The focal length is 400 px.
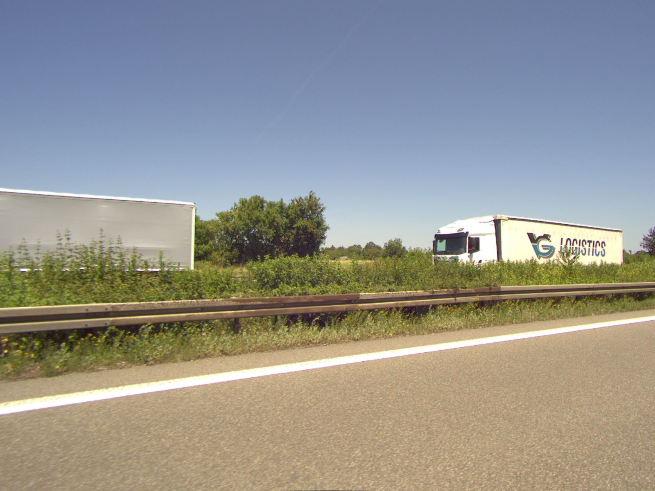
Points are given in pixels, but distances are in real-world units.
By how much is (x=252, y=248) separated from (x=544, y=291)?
4263cm

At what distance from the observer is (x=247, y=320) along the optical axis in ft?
22.0

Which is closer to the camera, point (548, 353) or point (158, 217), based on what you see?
point (548, 353)

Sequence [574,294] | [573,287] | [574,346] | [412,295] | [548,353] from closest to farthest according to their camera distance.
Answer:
[548,353] → [574,346] → [412,295] → [573,287] → [574,294]

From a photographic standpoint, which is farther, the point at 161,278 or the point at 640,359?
the point at 161,278

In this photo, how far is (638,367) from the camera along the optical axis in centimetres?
525

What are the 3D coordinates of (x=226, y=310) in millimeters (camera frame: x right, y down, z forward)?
(-1538, 953, 6137)

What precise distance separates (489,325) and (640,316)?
4577 mm

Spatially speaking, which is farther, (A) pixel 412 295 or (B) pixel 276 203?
(B) pixel 276 203

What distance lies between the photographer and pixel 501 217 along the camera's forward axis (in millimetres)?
22765

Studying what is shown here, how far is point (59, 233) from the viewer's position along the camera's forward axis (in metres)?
6.69

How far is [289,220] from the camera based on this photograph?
48570 millimetres

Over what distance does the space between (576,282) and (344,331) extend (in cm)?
774

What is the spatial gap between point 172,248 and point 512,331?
14376 millimetres

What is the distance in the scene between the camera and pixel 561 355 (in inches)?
228

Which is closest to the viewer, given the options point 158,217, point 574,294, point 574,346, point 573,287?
point 574,346

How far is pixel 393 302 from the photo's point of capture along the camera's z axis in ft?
25.6

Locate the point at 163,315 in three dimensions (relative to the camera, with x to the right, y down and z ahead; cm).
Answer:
(-232, 95, 570)

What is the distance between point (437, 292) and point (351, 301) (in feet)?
7.23

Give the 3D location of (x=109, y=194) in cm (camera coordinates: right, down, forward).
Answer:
(-883, -199, 1638)

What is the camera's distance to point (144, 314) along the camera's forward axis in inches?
220

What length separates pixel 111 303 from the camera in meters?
5.31

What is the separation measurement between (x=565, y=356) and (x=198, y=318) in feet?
18.0
